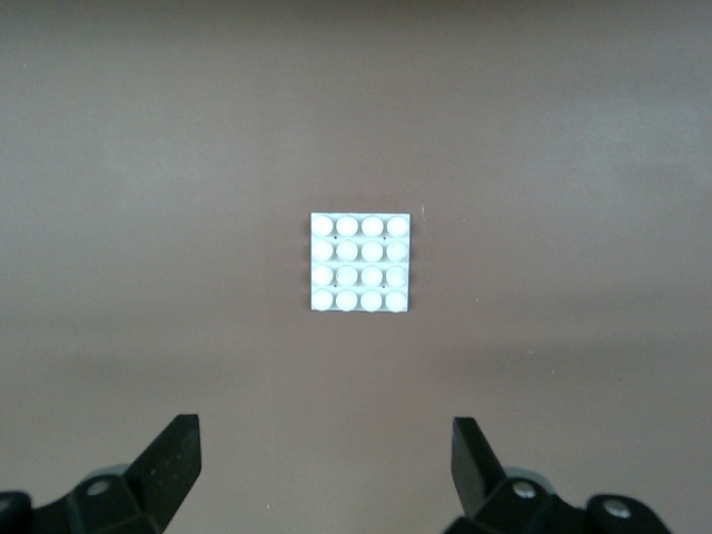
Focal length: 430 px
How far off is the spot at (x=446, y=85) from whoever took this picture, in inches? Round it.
21 inches
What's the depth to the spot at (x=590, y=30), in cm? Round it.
52 centimetres
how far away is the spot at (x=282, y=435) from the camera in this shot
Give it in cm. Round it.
60 centimetres
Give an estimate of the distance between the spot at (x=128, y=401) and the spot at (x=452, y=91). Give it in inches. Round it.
24 inches
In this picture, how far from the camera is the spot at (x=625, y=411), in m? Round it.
0.57 metres
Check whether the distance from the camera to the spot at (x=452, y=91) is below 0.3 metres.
No
